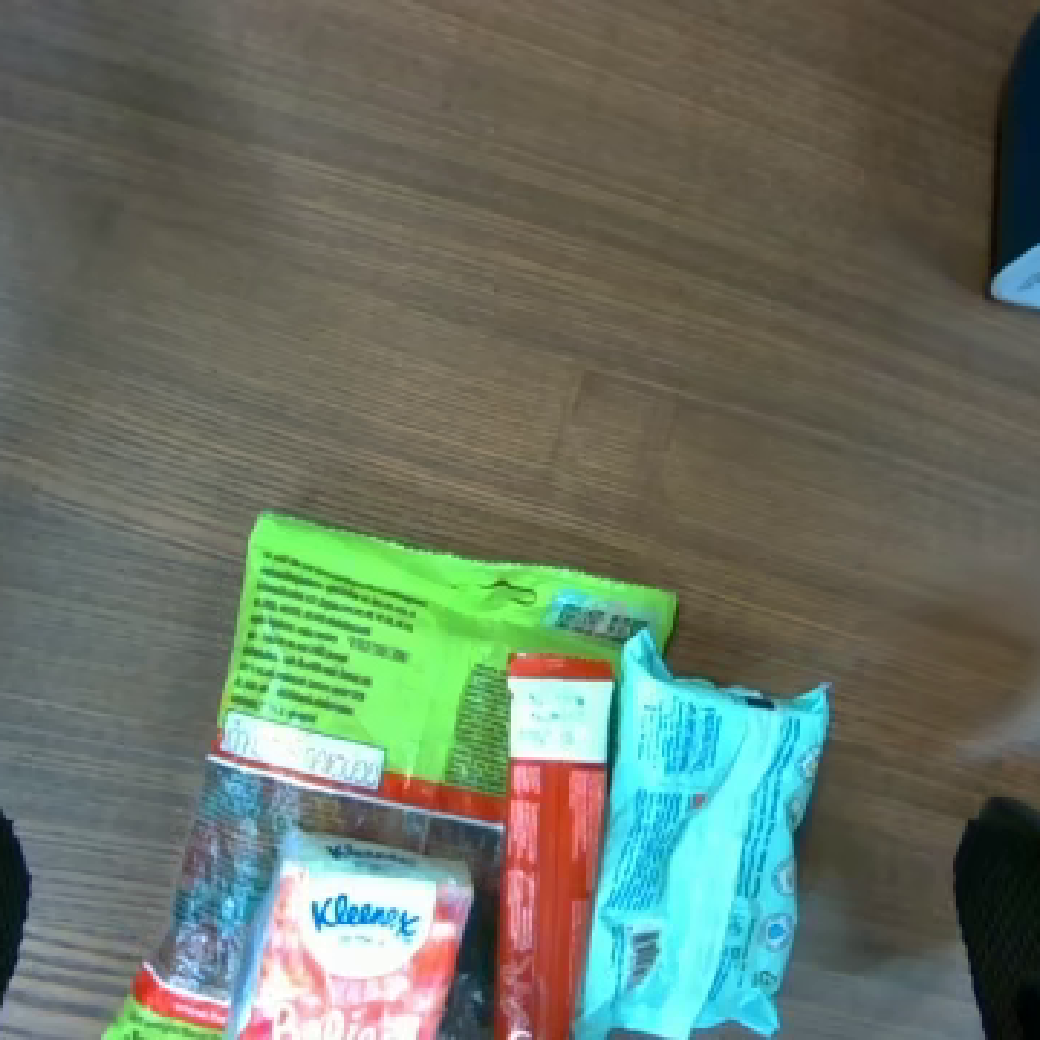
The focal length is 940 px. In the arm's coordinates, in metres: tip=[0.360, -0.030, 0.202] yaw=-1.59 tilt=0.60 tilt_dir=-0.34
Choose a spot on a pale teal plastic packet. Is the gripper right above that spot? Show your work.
Pale teal plastic packet: pixel (715, 746)
Spot straight below the gripper: (354, 702)
Offset right in the picture: about 0.109 m
Offset up in the picture: about -0.013 m
Picture right, in the arm's axes = (cos(yaw), sin(yaw)) = (cos(-1.59), sin(-1.59)) = (-0.019, -1.000)
Picture up, in the arm's axes = (-sin(yaw), cos(yaw)) = (1.000, -0.019)
Move = offset right * picture right + offset up * picture up = 0.109 * (-0.019, -1.000) + (-0.013) * (1.000, -0.019) = (-0.015, -0.109) m
Goal = tip + move = (0.360, -0.030) + (-0.015, -0.109) = (0.345, -0.139) m
Distance to move = sqrt((-0.015)^2 + (-0.109)^2) = 0.110 m
Lined up (within 0.02 m)? 0.110 >= 0.02, so no
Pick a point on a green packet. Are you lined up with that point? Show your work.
Green packet: pixel (382, 622)
Spot straight below the gripper: (354, 702)
Offset right in the picture: about 0.008 m
Offset up in the picture: about 0.024 m
Picture right, in the arm's axes = (cos(yaw), sin(yaw)) = (cos(-1.59), sin(-1.59)) = (-0.019, -1.000)
Picture up, in the arm's axes = (-sin(yaw), cos(yaw)) = (1.000, -0.019)
Move = offset right * picture right + offset up * picture up = 0.008 * (-0.019, -1.000) + 0.024 * (1.000, -0.019) = (0.024, -0.008) m
Goal = tip + move = (0.360, -0.030) + (0.024, -0.008) = (0.384, -0.038) m
Distance to move = sqrt(0.024^2 + (-0.008)^2) = 0.025 m
Lined up (within 0.02 m)? 0.025 >= 0.02, so no
